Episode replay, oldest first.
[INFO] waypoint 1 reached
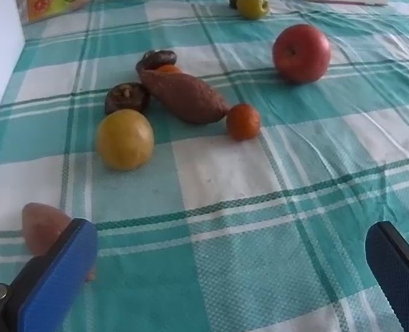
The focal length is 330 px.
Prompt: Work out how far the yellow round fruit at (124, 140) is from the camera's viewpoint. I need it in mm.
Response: 248 millimetres

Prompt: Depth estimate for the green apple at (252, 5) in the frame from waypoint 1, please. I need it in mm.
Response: 455 millimetres

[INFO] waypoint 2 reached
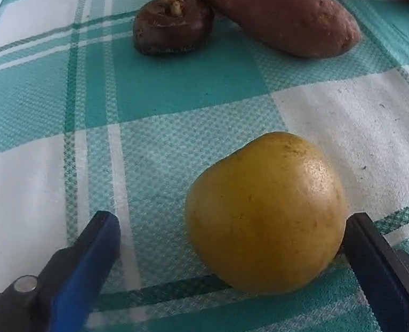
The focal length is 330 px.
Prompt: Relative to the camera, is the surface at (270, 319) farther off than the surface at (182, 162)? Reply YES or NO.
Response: NO

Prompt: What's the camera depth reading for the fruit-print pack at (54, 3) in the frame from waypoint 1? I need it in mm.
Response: 488 millimetres

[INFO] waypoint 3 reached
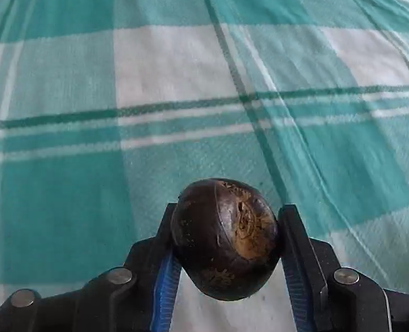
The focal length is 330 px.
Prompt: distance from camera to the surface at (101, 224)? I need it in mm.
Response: 158 millimetres

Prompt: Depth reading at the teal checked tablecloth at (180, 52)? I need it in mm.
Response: 221 millimetres

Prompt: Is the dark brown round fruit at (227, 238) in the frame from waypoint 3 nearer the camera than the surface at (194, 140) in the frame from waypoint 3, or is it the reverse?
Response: the dark brown round fruit at (227, 238) in the frame from waypoint 3

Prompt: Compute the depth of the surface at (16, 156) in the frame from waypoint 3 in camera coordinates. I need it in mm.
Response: 167 millimetres

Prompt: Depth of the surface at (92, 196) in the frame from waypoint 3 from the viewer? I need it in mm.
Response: 164 millimetres

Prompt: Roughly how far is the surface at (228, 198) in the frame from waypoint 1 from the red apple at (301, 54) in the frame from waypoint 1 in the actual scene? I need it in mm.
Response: 177 millimetres

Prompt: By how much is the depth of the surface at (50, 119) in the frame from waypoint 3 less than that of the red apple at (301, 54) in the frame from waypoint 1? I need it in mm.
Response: 138 millimetres

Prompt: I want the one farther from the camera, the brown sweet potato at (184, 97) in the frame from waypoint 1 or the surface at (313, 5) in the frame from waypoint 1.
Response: the surface at (313, 5) in the frame from waypoint 1

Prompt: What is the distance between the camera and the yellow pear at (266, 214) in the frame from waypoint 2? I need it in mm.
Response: 82 millimetres

